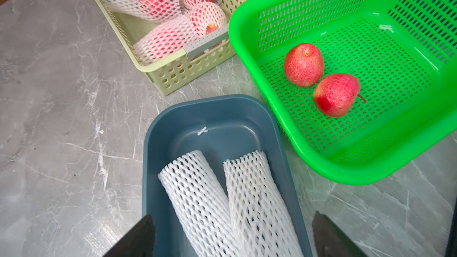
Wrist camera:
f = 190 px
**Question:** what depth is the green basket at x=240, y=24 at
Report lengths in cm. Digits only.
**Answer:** 27

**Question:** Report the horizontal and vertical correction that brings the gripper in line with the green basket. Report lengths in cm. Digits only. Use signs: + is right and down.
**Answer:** [+1, -8]

